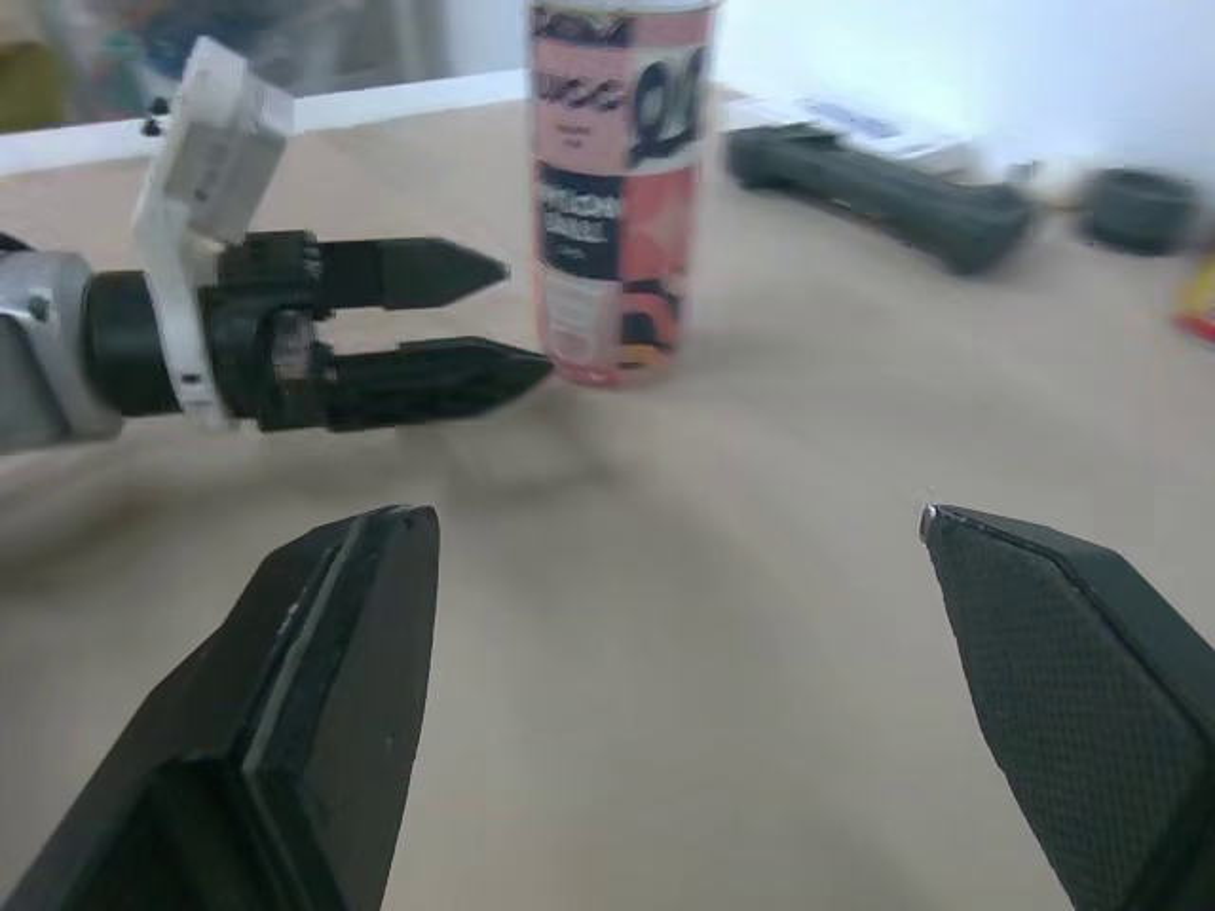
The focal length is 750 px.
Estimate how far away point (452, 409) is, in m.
0.245
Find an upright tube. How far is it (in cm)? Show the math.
Pixel: (621, 192)
Edges: (534, 193), (697, 193)
Span in pixels = 697 - 534 = 163 px
Physical span: about 6.4 cm
Depth = focal length * physical span / span in pixels = 750 * 6.4 / 163 = 29.4 cm
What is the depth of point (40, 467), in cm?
28.2
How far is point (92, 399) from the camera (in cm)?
23.4
